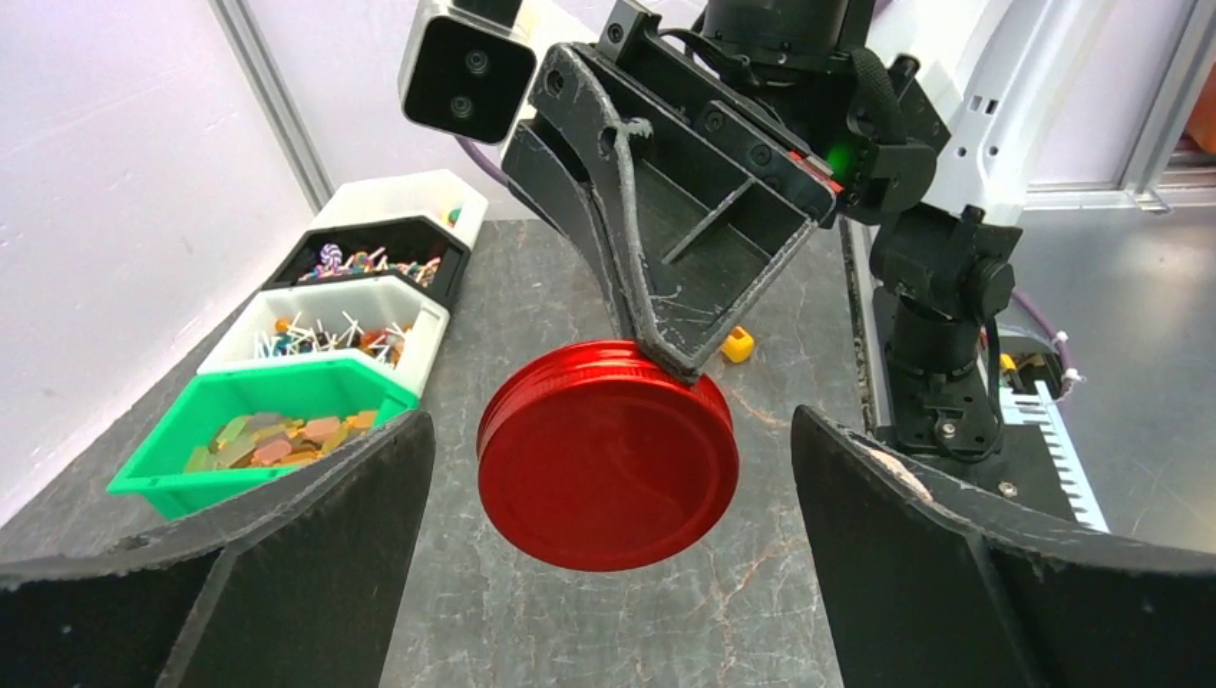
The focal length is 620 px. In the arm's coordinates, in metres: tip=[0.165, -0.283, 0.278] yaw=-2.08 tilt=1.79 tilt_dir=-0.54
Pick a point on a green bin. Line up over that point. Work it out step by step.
Green bin: pixel (323, 387)
Spot straight below the gripper: (609, 423)
Error right in the picture ≈ -0.279 m
Error up in the picture ≈ 0.275 m
Picture right, in the arm's axes = (cos(yaw), sin(yaw)) = (cos(-2.08), sin(-2.08)) = (-0.487, -0.873)
Picture up, in the arm's axes = (-sin(yaw), cos(yaw)) = (0.873, -0.487)
Move = error right · picture right + error up · picture up = -0.279 · (-0.487, -0.873) + 0.275 · (0.873, -0.487) = (0.376, 0.110) m
Target = tip + move = (0.165, -0.283) + (0.376, 0.110) = (0.541, -0.173) m
Length of the move = √(0.376² + 0.110²) = 0.392 m
Lined up to begin with (within 0.02 m)? 0.392 ≥ 0.02, so no
